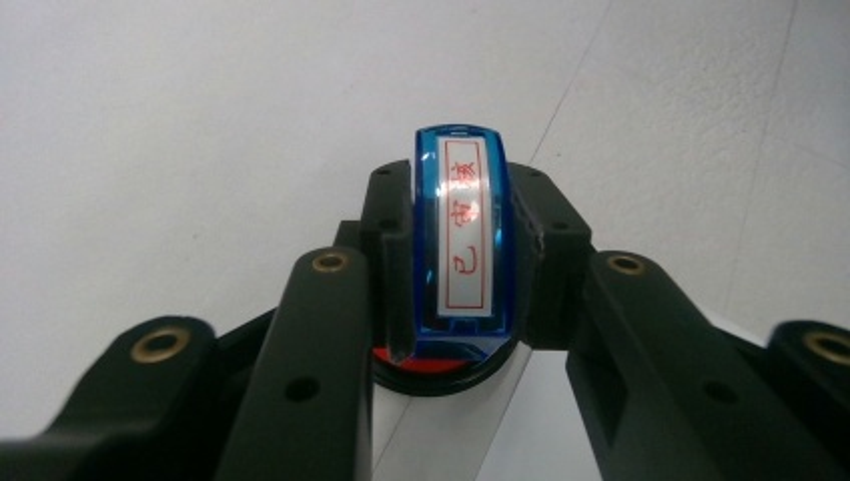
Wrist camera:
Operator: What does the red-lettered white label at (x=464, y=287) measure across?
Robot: 1.1 centimetres
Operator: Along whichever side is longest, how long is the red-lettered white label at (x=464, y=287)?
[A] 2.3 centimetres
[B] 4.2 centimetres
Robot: [B] 4.2 centimetres
